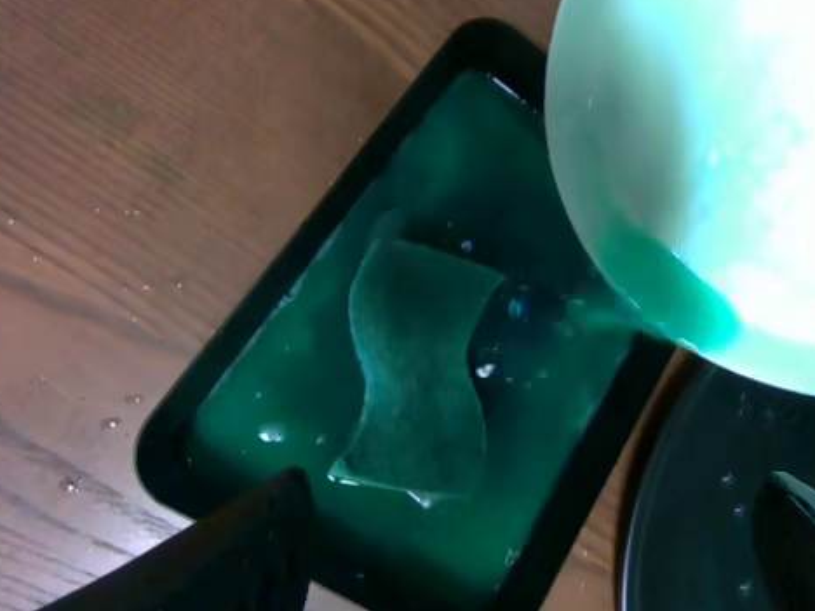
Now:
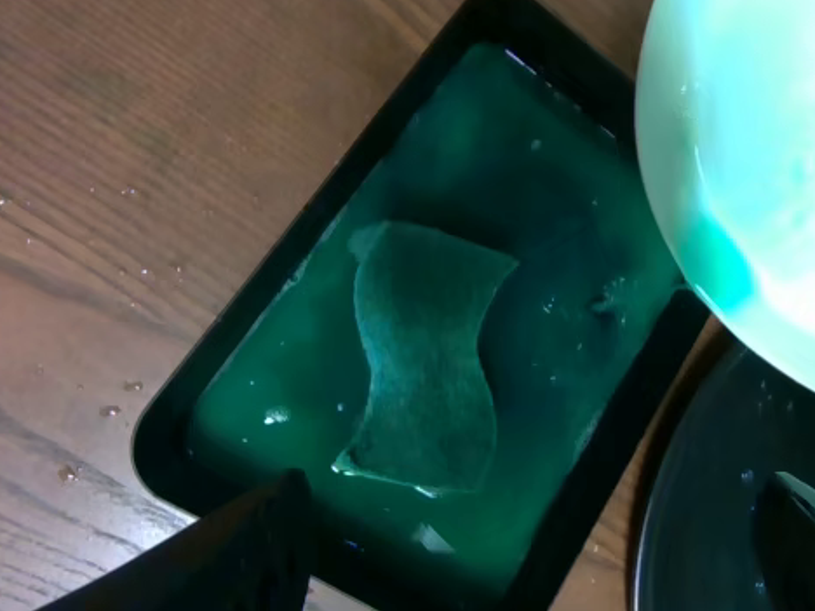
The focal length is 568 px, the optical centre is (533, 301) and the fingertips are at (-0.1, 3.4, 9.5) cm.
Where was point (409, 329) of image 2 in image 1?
[402, 340]
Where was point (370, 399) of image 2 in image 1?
[364, 408]
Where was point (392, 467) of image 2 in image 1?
[386, 472]
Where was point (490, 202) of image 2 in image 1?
[477, 220]
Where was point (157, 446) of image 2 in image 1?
[158, 454]
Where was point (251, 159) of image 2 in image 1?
[250, 180]
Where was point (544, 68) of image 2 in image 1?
[528, 95]
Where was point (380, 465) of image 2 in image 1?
[375, 470]
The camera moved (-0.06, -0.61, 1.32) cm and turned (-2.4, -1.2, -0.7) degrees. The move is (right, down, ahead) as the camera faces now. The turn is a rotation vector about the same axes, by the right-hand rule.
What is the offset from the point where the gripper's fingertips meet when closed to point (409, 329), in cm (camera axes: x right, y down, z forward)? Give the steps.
Same point in image 1: (402, 340)
Lens distortion: small
Corrected for the turn = (402, 340) rotated by (2.4, 1.2, 0.7) degrees = (414, 315)
Disparity in y = 315 - 329 = -14 px
Pixels from centre = 315 - 301 = 14 px
Depth = (focal length * move down - pixels from centre * move ahead) / disparity = (568 * (-0.61) - 14 * 1.32) / (-14) = (-346.48 - 18.48) / (-14) = -364.96 / (-14) = 26.1 cm
Right of the camera = (x - centre x) * depth / focal length = (409 - 533) * 26.1 / 568 = -5.7 cm
Down from the camera = (y - centre y) * depth / focal length = (329 - 301) * 26.1 / 568 = 1.3 cm
Offset = (right, down, depth) - fingertips = (-5.7, 1.3, 26.1) - (-0.1, 3.4, 9.5) = (-5.6, -2.1, 16.6) cm
Between the fingers? no
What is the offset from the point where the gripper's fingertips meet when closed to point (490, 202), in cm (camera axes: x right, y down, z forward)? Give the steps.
Same point in image 1: (477, 220)
Lens distortion: small
Corrected for the turn = (477, 220) rotated by (2.4, 1.2, 0.7) degrees = (490, 195)
Disparity in y = 195 - 202 = -7 px, too small to triangulate
Estimated depth: about 29.6 cm
Right of the camera = (x - centre x) * depth / focal length = (490 - 533) * 29.6 / 568 = -2.2 cm
Down from the camera = (y - centre y) * depth / focal length = (202 - 301) * 29.6 / 568 = -5.2 cm
Offset = (right, down, depth) - fingertips = (-2.2, -5.2, 29.6) - (-0.1, 3.4, 9.5) = (-2.1, -8.6, 20.1) cm
Between the fingers? no
